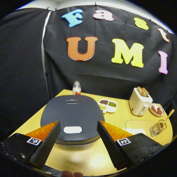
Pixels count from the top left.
Could you check which is nearer to the camera, the small bottle @ (76, 88) or the dark grey rice cooker @ (72, 110)?
=> the dark grey rice cooker
Which is closer: the spot at pixel (38, 127), the spot at pixel (24, 58)?
=> the spot at pixel (38, 127)
Need depth of the white toaster @ (140, 104) from the camera.
=> roughly 40.7 cm
What's the depth of the spot at pixel (34, 49) in this frame?
=> roughly 57.7 cm
How far does the camera sit from the divided dish @ (107, 105)?
=> roughly 55.7 cm
Find which of the spot at pixel (72, 111) and the spot at pixel (92, 92) lies farther from the camera.
=> the spot at pixel (92, 92)
what depth is the spot at pixel (54, 42) at
=> roughly 64.9 cm
What's the camera depth reading for the spot at pixel (136, 78)?
=> roughly 67.1 cm
